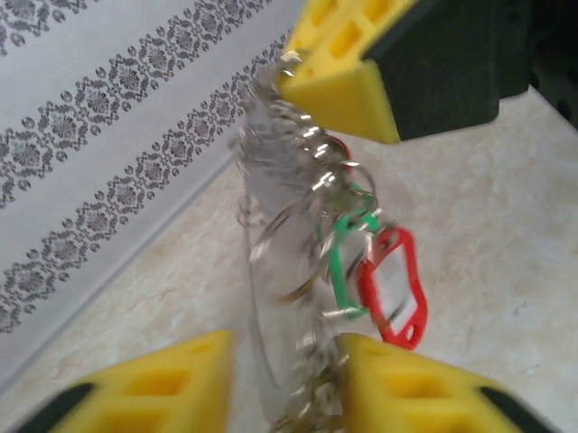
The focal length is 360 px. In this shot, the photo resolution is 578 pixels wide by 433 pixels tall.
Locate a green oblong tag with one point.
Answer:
[342, 262]

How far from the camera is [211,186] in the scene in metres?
0.63

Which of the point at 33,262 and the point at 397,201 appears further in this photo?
the point at 33,262

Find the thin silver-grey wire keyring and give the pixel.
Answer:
(254, 299)

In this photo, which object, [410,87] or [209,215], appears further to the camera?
[209,215]

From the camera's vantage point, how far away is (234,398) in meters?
0.34

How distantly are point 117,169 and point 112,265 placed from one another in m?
0.15

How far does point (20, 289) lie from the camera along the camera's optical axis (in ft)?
1.62

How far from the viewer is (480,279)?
0.33 metres

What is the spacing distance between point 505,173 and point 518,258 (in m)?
0.12

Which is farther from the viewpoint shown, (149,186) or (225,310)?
(149,186)

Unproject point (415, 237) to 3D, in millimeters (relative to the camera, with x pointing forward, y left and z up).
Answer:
(389, -146, -20)

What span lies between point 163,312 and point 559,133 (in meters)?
0.53

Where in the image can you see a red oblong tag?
(395, 287)

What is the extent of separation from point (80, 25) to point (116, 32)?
0.157 feet

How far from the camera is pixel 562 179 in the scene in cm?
37.0

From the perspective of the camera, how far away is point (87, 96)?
0.50m

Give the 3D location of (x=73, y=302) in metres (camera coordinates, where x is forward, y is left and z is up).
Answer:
(0.542, 0.322, -0.128)

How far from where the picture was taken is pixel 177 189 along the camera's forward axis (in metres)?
0.63

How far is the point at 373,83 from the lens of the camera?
0.309 ft
